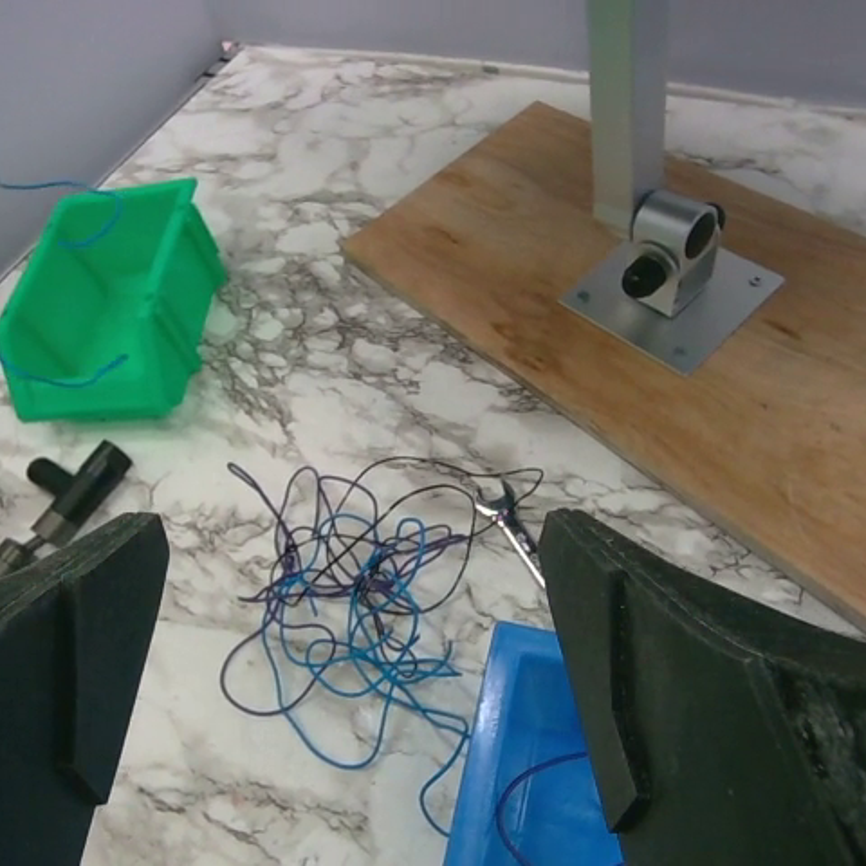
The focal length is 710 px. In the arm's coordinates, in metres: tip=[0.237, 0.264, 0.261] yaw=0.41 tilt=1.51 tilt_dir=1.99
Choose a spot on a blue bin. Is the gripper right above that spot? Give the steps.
Blue bin: at (538, 735)
Spot straight below the gripper: (478, 766)
Gap right in the picture: about 0.030 m
Gap up in the picture: about 0.009 m
Picture right, in the arm's axes = (cos(yaw), sin(yaw)) = (cos(0.41), sin(0.41)) = (0.917, 0.399)
Picture up, in the arm's axes = (-sin(yaw), cos(yaw)) = (-0.399, 0.917)
Move = gap right * picture right + gap up * picture up = 0.030 * (0.917, 0.399) + 0.009 * (-0.399, 0.917) = (0.024, 0.020) m
Goal = tip + move = (0.237, 0.264) + (0.024, 0.020) = (0.261, 0.284) m
Length of the move = sqrt(0.024^2 + 0.020^2) = 0.031 m
Lined up (within 0.02 m)? 0.031 >= 0.02, so no
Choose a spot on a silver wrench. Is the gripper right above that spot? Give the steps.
Silver wrench: at (497, 509)
Spot straight below the gripper: (478, 766)
Gap right in the picture: about 0.024 m
Gap up in the picture: about 0.137 m
Picture right, in the arm's axes = (cos(yaw), sin(yaw)) = (cos(0.41), sin(0.41)) = (0.917, 0.399)
Picture up, in the arm's axes = (-sin(yaw), cos(yaw)) = (-0.399, 0.917)
Move = gap right * picture right + gap up * picture up = 0.024 * (0.917, 0.399) + 0.137 * (-0.399, 0.917) = (-0.033, 0.135) m
Goal = tip + move = (0.237, 0.264) + (-0.033, 0.135) = (0.204, 0.399) m
Length of the move = sqrt((-0.033)^2 + 0.135^2) = 0.139 m
Lined up (within 0.02 m)? 0.139 >= 0.02, so no
